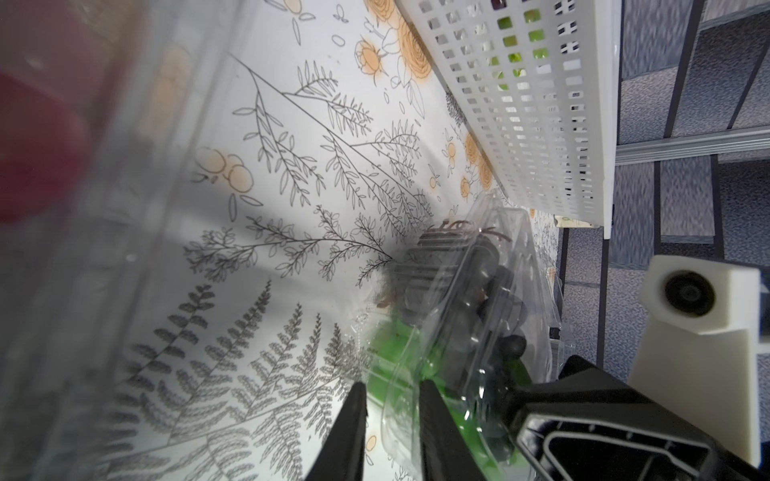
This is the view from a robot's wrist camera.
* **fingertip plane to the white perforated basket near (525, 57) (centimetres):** 11.8
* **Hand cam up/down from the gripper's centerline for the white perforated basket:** up
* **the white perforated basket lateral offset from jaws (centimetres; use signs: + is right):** 7.7
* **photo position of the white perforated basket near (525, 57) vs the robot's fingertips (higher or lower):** higher
